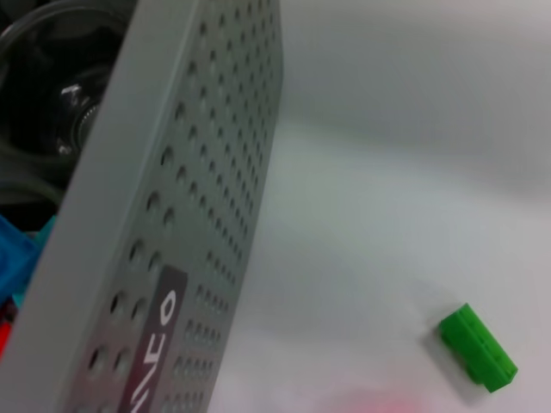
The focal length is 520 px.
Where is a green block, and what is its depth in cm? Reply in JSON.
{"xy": [488, 366], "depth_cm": 19.7}
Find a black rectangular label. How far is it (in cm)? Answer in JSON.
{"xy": [156, 339], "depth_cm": 12.4}
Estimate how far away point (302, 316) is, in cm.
22.5
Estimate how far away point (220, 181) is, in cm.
15.3
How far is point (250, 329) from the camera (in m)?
0.225
